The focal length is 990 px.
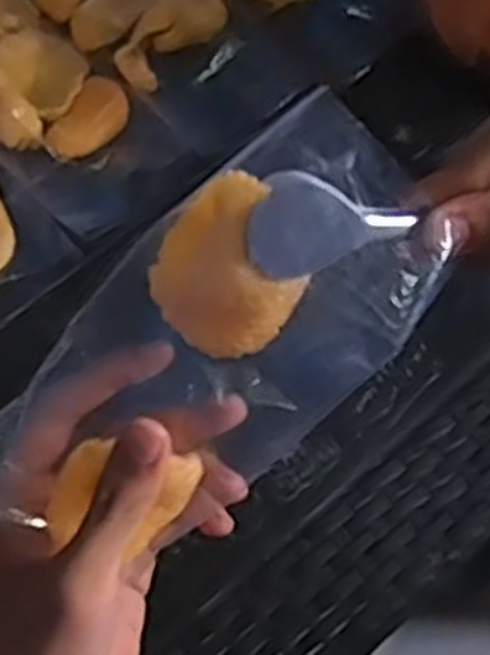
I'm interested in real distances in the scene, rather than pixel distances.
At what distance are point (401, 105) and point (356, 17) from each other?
2.68 inches

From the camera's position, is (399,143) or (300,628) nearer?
(300,628)

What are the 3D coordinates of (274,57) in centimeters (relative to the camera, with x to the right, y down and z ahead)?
(1.7, -15.5, 58.2)

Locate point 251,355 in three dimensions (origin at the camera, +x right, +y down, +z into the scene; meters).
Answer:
(0.002, 0.010, 0.342)

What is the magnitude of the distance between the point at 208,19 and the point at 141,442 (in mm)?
353

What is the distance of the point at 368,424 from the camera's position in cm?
50.5

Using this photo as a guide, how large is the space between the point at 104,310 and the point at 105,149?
0.26 meters

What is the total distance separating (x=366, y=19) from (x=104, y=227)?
0.670ft

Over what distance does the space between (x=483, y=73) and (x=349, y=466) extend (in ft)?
0.79

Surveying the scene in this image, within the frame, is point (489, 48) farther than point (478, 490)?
Yes

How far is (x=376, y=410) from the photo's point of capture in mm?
508

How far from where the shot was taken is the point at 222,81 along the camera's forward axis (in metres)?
0.58

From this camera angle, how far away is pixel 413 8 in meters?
0.58

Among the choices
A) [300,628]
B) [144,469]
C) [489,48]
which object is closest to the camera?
[144,469]

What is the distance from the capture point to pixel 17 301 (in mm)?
557

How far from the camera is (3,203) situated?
22.31 inches

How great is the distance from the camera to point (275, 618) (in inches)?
18.71

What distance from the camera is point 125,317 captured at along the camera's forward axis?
13.68 inches

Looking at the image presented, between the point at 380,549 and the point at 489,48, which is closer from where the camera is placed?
the point at 380,549

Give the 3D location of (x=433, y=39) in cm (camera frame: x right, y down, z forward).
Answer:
(10.8, -16.5, 57.9)

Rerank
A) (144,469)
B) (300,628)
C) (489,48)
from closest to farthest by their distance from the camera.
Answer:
(144,469)
(300,628)
(489,48)

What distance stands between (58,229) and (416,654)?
0.54 m

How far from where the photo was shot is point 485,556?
2.869 feet
